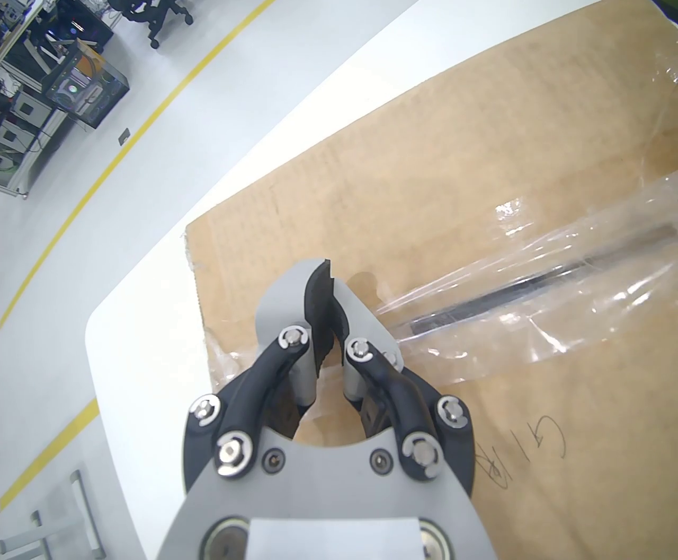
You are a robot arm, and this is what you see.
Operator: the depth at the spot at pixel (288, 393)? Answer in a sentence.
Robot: The z-distance from the camera to the spot at pixel (288, 393) is 8.8 centimeters.
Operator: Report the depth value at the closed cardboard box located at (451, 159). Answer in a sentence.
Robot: The closed cardboard box located at (451, 159) lies at roughly 14.4 centimeters from the camera.
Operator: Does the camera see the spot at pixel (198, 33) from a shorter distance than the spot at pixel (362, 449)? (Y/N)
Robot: N.
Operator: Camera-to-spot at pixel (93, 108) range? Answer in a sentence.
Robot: From the viewpoint of this photo, the spot at pixel (93, 108) is 186.7 centimeters away.
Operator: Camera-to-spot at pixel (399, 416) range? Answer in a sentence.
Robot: The distance from the camera to the spot at pixel (399, 416) is 6.7 centimeters.
